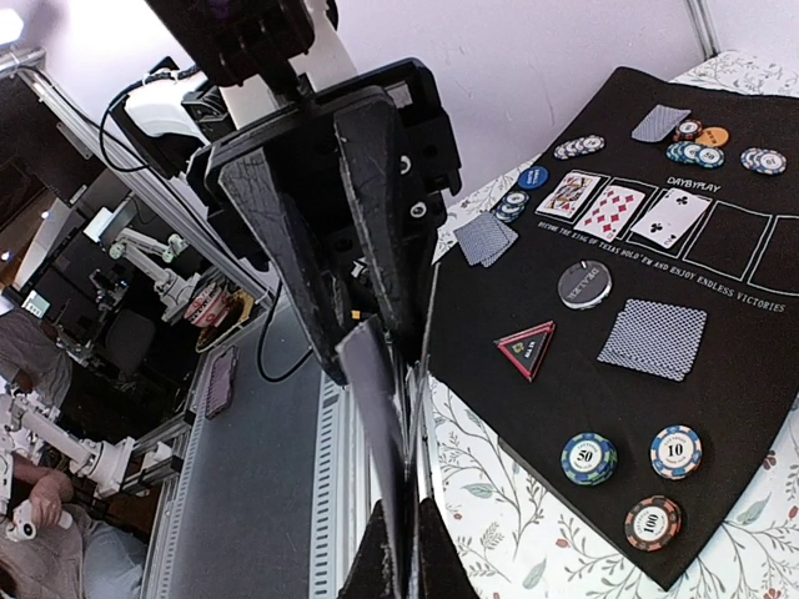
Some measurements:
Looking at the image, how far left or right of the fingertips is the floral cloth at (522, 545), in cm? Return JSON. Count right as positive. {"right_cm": 9.9}
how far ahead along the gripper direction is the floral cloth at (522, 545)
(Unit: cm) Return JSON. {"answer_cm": 12.3}
